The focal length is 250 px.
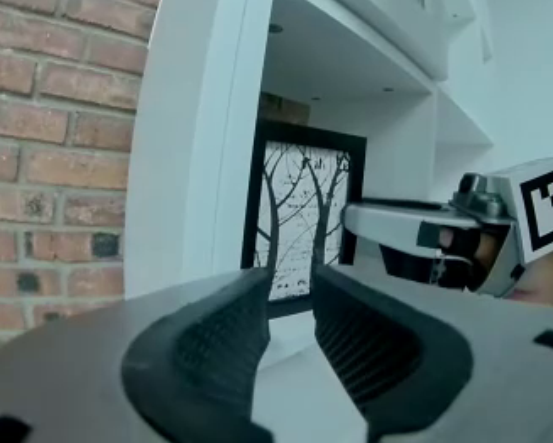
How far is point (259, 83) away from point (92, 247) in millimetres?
387

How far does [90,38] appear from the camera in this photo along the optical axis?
0.258 meters

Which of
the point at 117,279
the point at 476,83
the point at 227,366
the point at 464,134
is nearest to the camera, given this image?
the point at 227,366

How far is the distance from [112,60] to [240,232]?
1.178 feet

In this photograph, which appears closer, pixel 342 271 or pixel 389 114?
pixel 342 271

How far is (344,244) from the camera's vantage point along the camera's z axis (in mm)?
224

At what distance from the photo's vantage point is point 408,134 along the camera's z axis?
296mm

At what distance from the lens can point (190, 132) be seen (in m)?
0.112

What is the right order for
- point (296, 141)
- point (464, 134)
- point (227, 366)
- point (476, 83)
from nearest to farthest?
point (227, 366) < point (296, 141) < point (476, 83) < point (464, 134)

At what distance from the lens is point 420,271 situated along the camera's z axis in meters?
0.235

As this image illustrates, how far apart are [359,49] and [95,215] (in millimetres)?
412

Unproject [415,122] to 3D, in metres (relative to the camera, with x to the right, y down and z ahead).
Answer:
(0.181, -0.119, 0.285)

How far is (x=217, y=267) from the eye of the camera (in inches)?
5.19

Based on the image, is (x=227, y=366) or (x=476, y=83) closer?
(x=227, y=366)

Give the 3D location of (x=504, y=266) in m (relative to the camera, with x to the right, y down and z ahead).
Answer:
(0.162, 0.044, 0.154)

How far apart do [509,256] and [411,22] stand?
0.720ft

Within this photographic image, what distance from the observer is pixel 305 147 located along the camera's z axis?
0.186 metres

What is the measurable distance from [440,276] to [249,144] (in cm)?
21.8

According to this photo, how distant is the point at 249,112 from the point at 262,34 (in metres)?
0.043

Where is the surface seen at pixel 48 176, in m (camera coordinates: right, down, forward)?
(-0.323, -0.041, 0.294)

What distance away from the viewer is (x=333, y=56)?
0.200 m

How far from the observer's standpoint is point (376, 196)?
0.349 metres

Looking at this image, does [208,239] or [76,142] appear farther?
[76,142]
